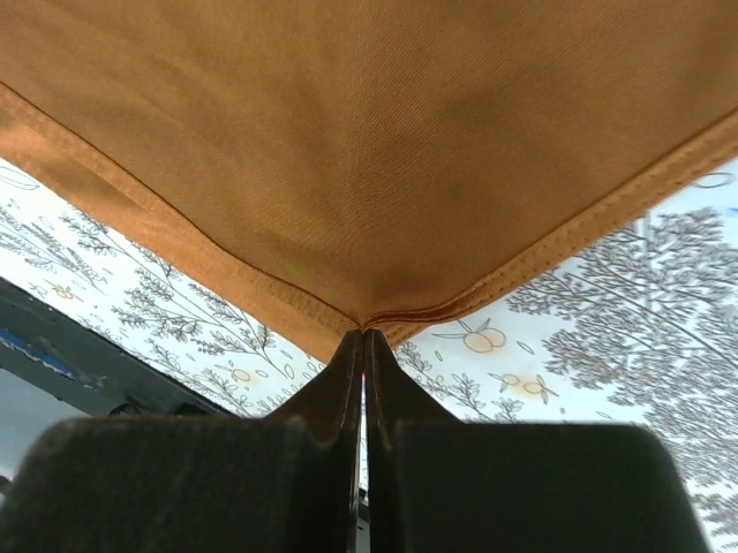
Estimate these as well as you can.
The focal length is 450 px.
From the camera's point of view, is pixel [712, 402] more than 300 millimeters away? Reply YES or NO.
NO
Depth to pixel [105, 310], please. (in millimetres) Leave out the unit.
219
the depth at pixel [435, 177]? (in millimetres) Leave out the unit.
120
